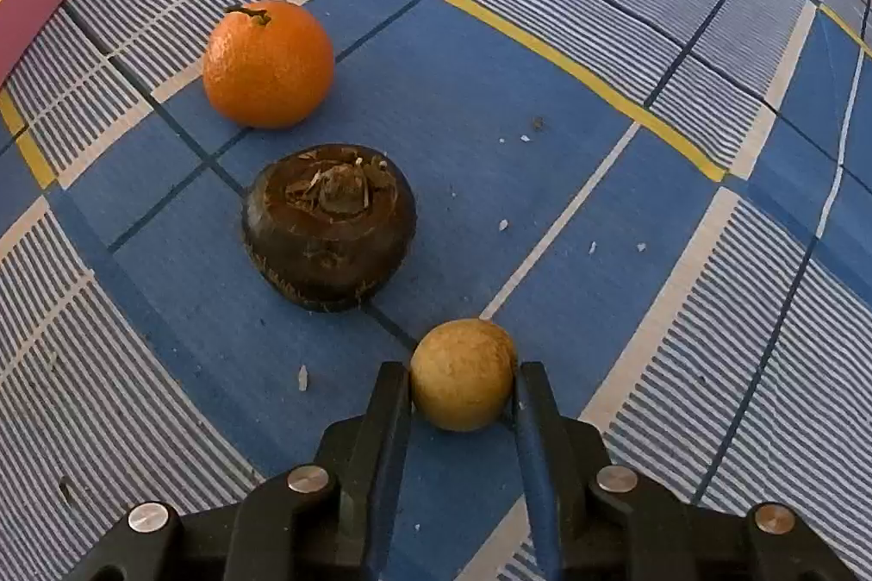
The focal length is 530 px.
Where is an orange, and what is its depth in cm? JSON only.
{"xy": [270, 64], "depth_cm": 13.8}
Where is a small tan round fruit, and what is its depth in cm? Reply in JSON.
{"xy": [464, 372], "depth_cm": 11.3}
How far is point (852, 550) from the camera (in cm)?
11.1
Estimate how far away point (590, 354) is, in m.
0.138
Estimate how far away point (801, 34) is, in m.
0.209
